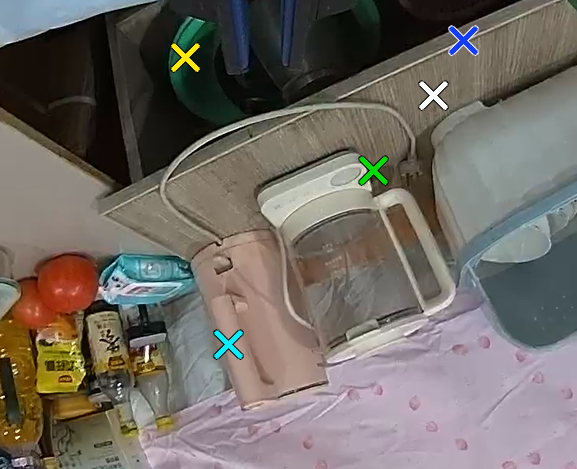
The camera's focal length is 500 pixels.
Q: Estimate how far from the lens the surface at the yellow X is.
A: 0.689 m
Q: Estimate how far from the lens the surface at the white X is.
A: 0.552 m
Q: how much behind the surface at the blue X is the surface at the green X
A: 0.205 m
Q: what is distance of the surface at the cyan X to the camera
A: 0.630 m
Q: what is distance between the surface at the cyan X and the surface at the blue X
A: 0.454 m
